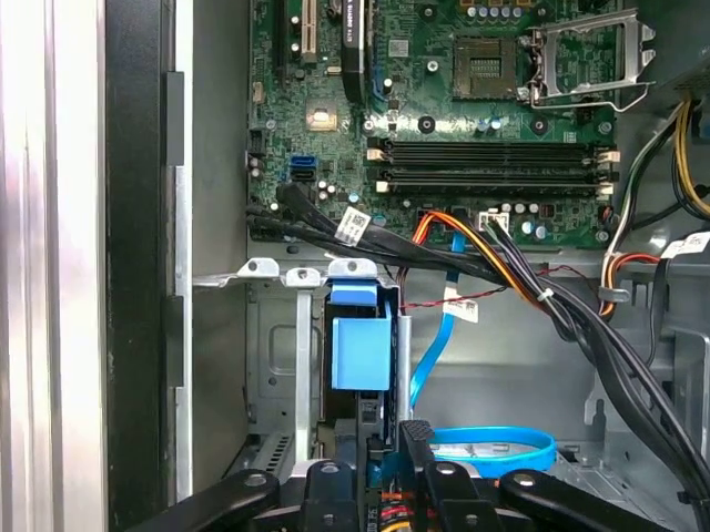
Depth-wise, how much farther is the motherboard at pixel 444,123 than pixel 253,515?
19 centimeters

Estimate depth: pixel 151,338.
15 centimeters

What's the camera depth reading for pixel 182,498?
15 centimeters

How far is the motherboard at pixel 444,123 away from pixel 275,335?
19 centimeters

Checking: how far is pixel 430,358 from my camera right now?
25 centimeters

Where along the depth axis is pixel 470,334, counting from the camera?
32 centimeters

In this picture, how far from the camera is pixel 275,335?
32 centimeters

Give me the range from the camera to pixel 226,400.
26 centimeters

